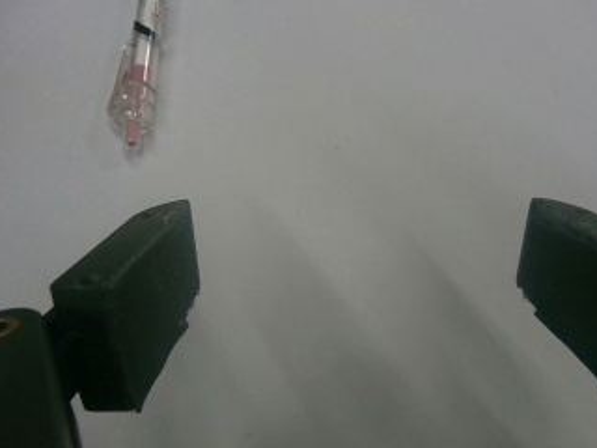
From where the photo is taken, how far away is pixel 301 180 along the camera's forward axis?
14.4cm

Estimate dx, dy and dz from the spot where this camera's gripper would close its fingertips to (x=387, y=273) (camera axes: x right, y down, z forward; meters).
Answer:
(0.010, 0.009, 0.014)

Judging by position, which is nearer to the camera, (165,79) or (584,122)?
(584,122)

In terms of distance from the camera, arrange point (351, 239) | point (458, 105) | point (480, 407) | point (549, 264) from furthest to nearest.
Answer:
point (458, 105) > point (351, 239) > point (480, 407) > point (549, 264)

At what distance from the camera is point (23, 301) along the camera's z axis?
0.131 meters

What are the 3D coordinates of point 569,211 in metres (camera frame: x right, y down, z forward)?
(0.059, -0.003, 0.083)

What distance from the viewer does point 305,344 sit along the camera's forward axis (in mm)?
117

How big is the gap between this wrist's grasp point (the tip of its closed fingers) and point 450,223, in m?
0.039

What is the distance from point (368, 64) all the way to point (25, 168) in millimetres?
138

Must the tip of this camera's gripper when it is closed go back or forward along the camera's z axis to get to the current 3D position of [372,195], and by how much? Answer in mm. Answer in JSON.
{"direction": "forward", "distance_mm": 28}

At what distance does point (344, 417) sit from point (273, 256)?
52mm

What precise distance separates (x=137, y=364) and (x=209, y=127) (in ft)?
0.347

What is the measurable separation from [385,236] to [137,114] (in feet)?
0.328

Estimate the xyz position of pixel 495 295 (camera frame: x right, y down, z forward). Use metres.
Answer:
(0.060, 0.022, 0.119)

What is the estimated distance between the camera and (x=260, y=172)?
0.482 feet

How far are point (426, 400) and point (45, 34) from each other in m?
0.216

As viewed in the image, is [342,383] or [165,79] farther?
[165,79]

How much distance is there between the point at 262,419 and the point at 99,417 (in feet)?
0.143

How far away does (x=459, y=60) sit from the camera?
0.167 meters

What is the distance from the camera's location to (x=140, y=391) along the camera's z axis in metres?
0.074

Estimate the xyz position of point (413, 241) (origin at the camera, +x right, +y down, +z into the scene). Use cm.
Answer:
(3.7, 0.6, 13.0)

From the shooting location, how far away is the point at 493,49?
16.8 centimetres

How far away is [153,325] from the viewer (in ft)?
0.258

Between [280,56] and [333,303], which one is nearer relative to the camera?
[333,303]

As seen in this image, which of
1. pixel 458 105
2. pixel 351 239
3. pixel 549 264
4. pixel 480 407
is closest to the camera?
pixel 549 264

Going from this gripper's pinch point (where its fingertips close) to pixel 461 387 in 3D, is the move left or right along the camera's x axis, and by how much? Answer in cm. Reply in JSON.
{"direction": "right", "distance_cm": 2.7}

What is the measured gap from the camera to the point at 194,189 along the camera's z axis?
14.6cm
